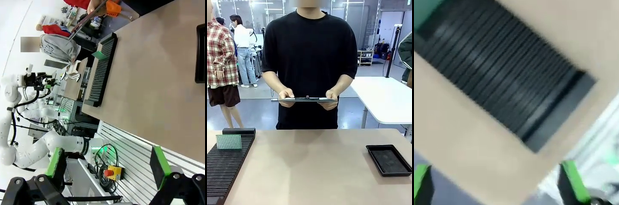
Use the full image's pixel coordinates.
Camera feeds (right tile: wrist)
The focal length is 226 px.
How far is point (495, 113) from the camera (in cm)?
41.6
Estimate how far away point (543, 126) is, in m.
0.392
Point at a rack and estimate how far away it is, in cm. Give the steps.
Position in the image: (497, 69)
Edges: (446, 78), (504, 8)
Size in pixels = sqrt((504 - 446)^2 + (78 - 8)^2) = 91 px
Real size: about 17.1 cm
Depth = focal length * real size / size in pixels = 226 * 17.1 / 91 = 42.5 cm
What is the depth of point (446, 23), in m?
0.404
